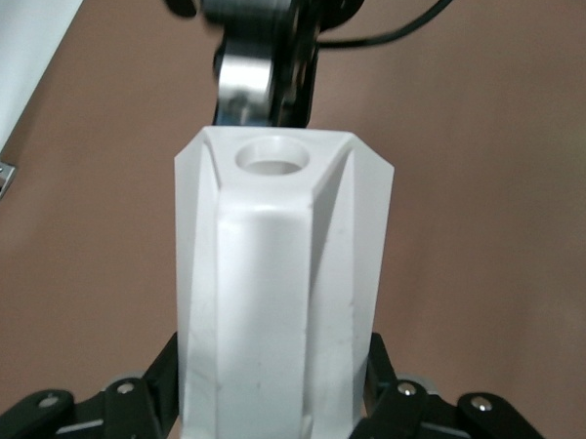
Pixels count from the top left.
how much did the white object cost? can't tell from the photo.
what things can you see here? a white faceted object, two black gripper fingers with screws, a dark mechanical part with a shiny metallic patch, a black cable, a pale piece in the corner and a brown surface.
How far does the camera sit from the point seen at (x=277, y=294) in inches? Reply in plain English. Close to 3.9 inches.
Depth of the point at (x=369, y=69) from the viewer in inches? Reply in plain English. Close to 24.5 inches.
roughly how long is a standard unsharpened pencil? about 19 cm, or 7.5 inches.
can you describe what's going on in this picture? a tall white faceted object with a round hollow in its top stands between two black gripper fingers. behind it is a plain brown surface, with a dark mechanical part and a black cable at the top. a pale, straight-edged piece pokes in at the upper left corner.
